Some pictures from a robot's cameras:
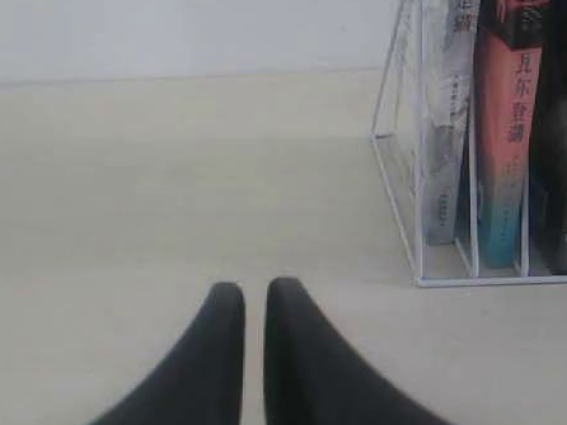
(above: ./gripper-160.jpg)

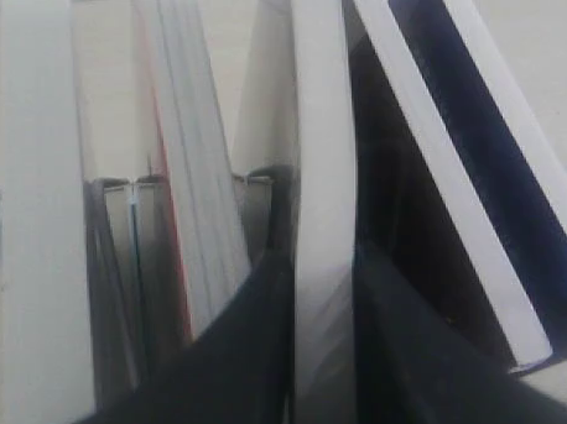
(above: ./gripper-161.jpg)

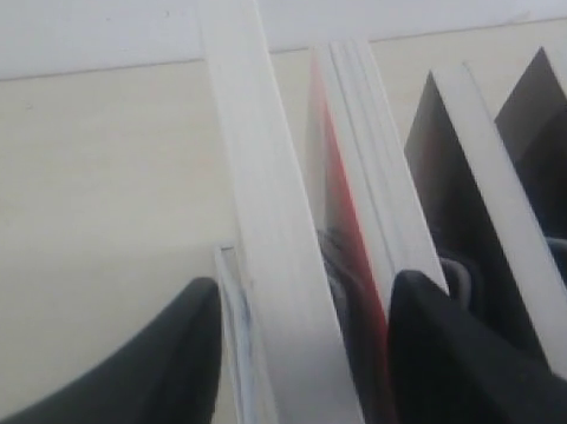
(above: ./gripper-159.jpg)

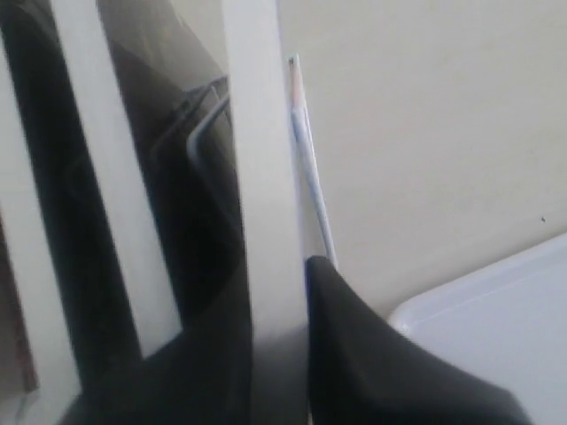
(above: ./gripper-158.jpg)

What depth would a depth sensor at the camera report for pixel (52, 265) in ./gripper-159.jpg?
About 354 millimeters from the camera.
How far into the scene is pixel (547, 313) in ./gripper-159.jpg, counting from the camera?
The camera is 132 millimeters from pixel (547, 313) in ./gripper-159.jpg.
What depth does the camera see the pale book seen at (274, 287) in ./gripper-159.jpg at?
About 134 millimeters.
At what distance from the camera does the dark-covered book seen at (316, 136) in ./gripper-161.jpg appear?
114 millimeters from the camera.
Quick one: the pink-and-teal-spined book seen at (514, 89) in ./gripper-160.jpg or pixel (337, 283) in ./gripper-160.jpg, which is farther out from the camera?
I think pixel (337, 283) in ./gripper-160.jpg.
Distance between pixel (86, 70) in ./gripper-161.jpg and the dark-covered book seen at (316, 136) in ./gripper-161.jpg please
About 347 millimeters, straight-line.
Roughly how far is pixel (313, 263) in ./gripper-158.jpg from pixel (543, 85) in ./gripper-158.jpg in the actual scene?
Somewhere around 258 millimeters.
